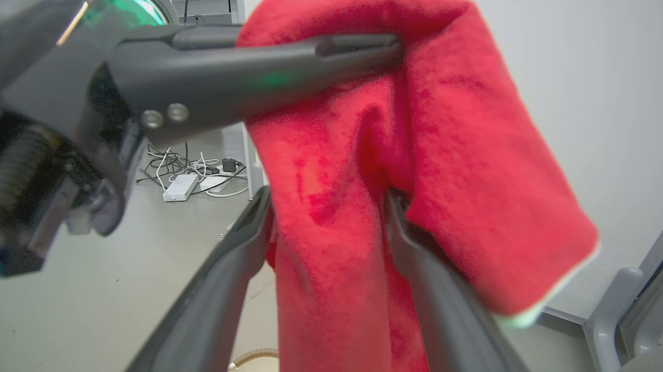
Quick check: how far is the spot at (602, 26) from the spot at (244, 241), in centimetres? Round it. 62 cm.
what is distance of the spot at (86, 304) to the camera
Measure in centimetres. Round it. 69 cm.
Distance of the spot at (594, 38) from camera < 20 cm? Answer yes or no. No.
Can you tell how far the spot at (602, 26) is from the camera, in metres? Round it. 0.40 m.
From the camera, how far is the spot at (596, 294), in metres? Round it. 0.56 m.
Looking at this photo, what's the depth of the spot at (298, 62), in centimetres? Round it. 6 cm.
